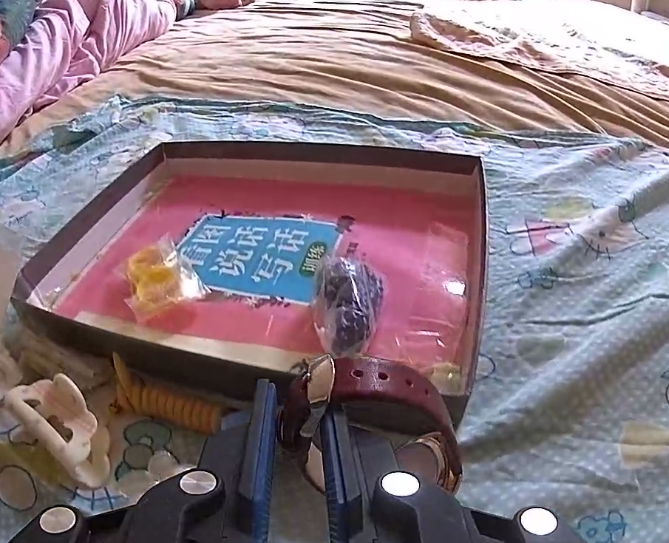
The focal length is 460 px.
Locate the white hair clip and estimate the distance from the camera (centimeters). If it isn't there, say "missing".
(58,422), 19.6 cm
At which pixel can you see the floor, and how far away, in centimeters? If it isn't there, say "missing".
missing
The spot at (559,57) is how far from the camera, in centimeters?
64.1 cm
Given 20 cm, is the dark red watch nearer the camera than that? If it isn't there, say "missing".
Yes
